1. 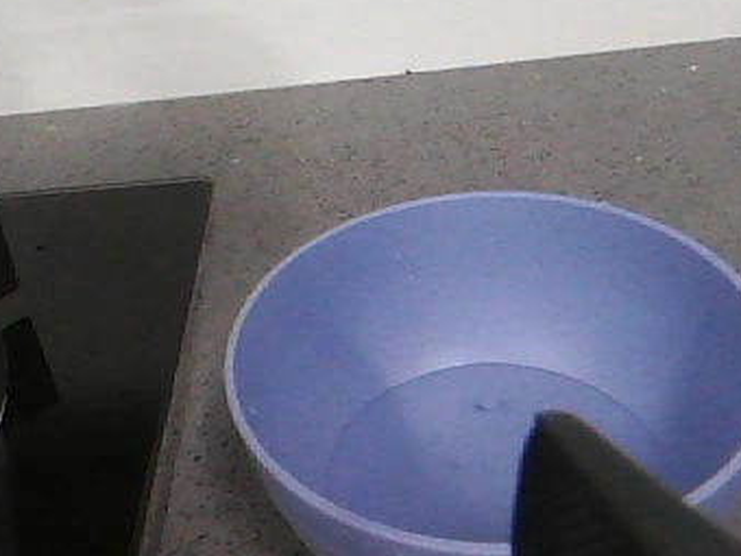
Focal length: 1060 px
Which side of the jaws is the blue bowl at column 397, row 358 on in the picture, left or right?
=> right
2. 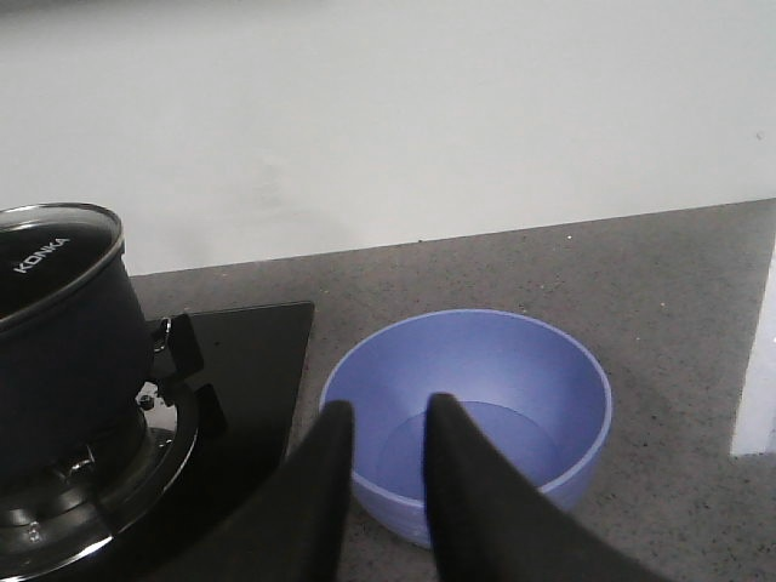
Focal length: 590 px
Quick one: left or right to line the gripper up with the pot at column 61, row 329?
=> left
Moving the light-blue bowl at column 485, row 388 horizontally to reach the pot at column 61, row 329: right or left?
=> left
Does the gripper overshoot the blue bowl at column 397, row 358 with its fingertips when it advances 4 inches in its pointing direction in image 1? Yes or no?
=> no
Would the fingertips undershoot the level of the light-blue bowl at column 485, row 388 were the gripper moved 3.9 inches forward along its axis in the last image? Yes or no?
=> yes
